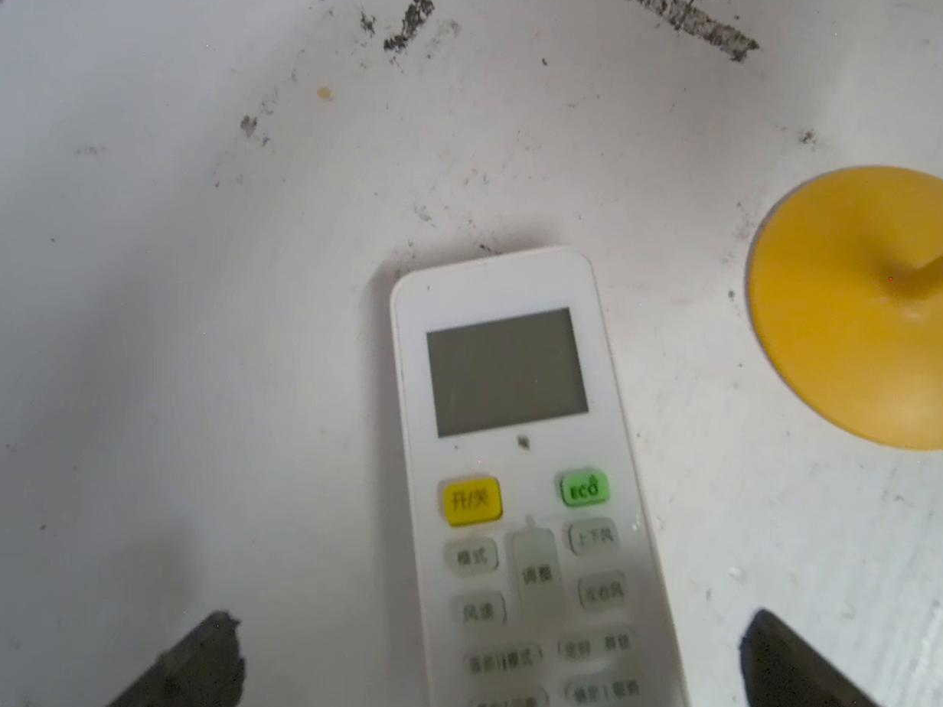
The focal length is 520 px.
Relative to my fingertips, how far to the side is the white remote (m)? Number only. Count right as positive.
0.009
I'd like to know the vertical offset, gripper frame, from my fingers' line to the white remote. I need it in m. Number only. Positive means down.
-0.005
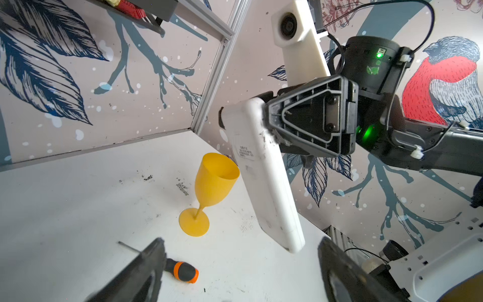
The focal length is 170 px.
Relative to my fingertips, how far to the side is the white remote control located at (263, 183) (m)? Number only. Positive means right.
0.020
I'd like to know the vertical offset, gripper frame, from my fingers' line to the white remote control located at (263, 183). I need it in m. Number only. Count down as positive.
-0.002
